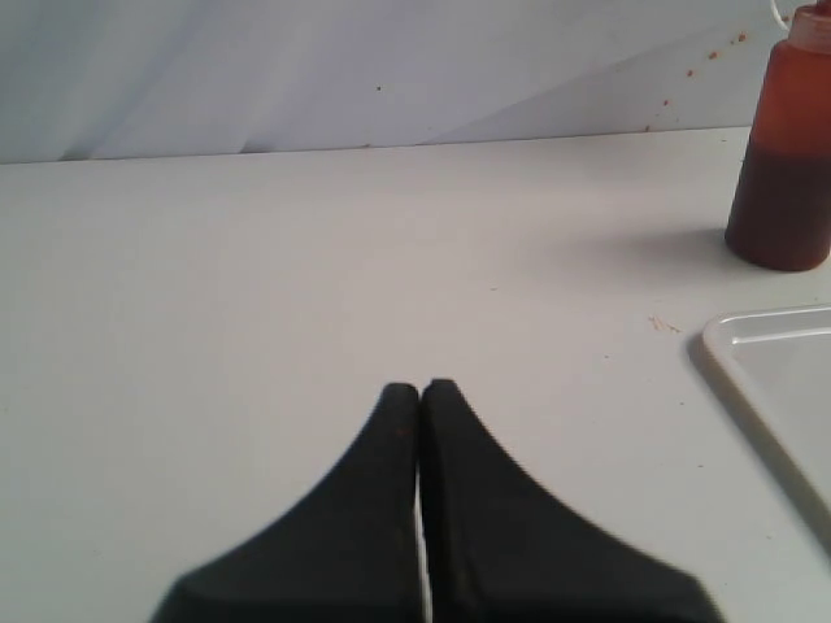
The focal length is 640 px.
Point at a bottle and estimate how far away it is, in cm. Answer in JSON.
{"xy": [782, 170], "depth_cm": 43.2}
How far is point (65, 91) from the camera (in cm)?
63.5
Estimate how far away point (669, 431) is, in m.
0.337
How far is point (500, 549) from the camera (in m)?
0.067
